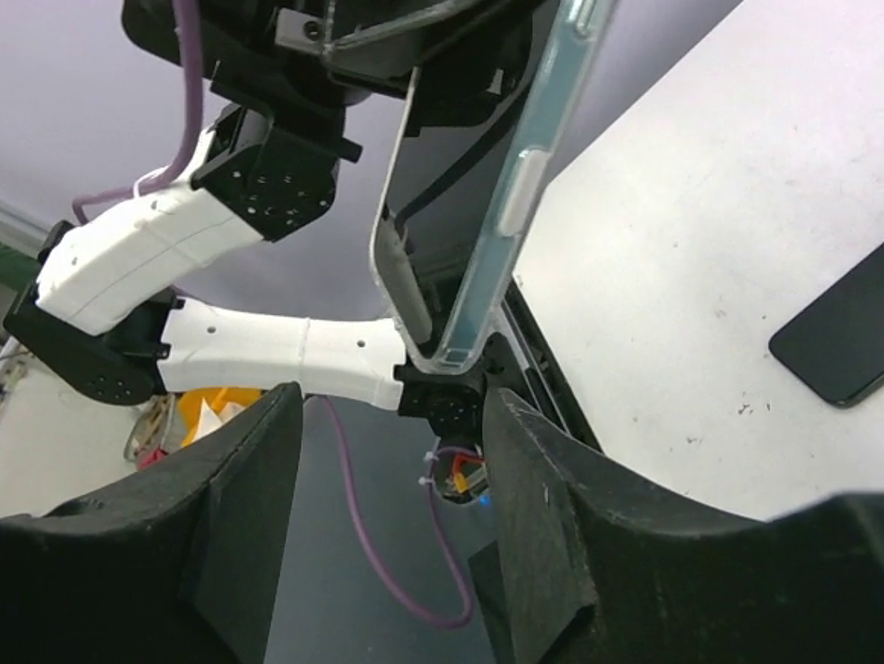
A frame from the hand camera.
- How much more forward travel do the fingers need to be level with the phone located at (836, 346)? Reply in plain English.
- The phone located at (836, 346) lies ahead of the gripper tips, along the gripper axis, by 0.159 m.
- Gripper needs to go left or right to reach the phone located at (836, 346)? Reply in plain English.
- To reach the phone located at (836, 346), the hand has to go right.
